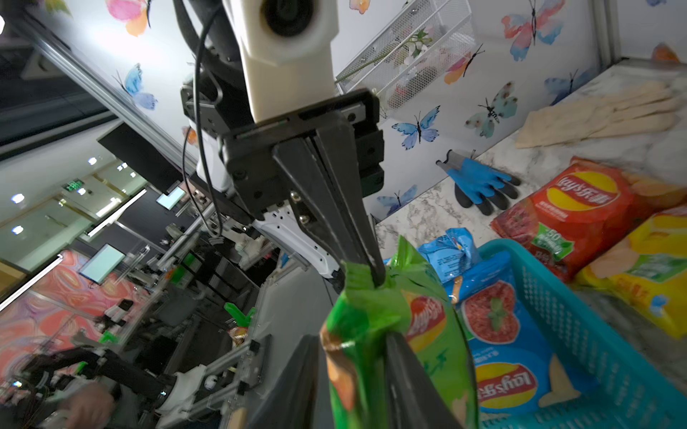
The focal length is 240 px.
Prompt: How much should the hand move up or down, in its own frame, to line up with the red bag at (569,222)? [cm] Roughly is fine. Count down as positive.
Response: 8

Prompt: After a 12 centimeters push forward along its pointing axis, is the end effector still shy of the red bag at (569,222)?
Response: Yep.

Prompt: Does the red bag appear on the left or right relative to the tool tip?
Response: right

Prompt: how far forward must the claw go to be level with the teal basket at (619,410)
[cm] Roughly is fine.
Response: 9

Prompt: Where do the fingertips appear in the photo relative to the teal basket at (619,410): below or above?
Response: Above.

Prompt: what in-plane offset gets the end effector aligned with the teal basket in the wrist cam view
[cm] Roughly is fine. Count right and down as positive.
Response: 30, 21

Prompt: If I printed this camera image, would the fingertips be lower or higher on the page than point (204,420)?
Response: Higher.

